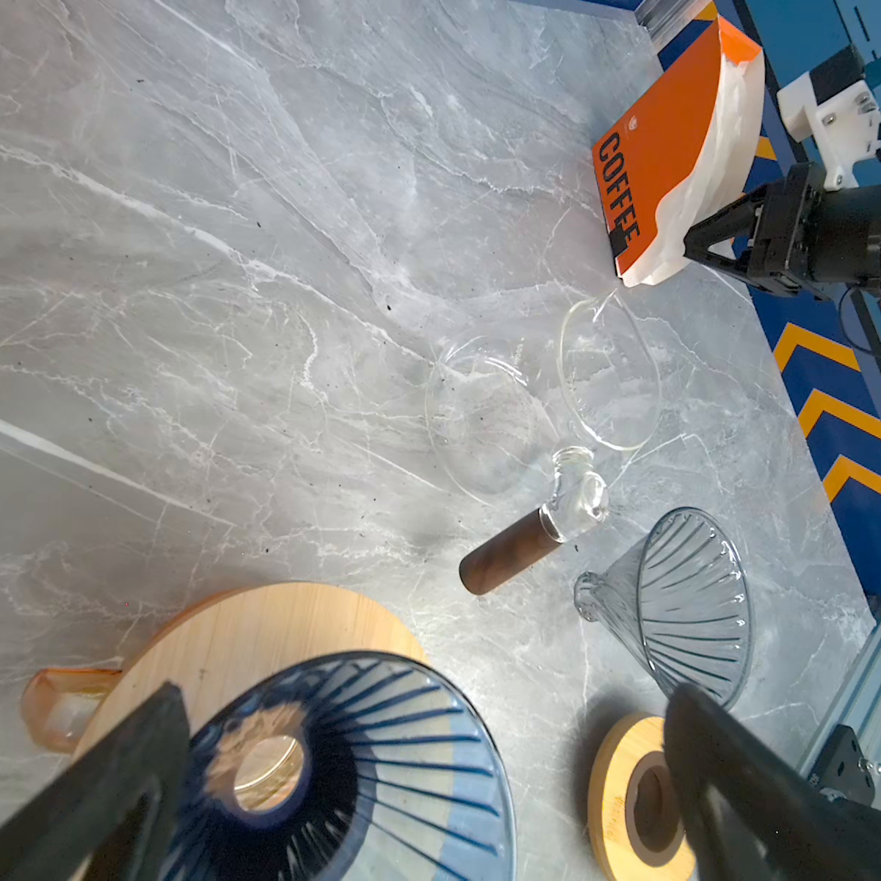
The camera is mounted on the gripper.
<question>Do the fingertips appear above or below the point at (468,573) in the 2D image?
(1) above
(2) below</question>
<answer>(2)</answer>
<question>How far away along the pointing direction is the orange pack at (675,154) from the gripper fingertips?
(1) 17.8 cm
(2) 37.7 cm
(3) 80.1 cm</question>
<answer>(2)</answer>
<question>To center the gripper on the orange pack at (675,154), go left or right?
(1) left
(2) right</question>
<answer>(2)</answer>
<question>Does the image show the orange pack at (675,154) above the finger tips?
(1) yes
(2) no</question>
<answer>(1)</answer>
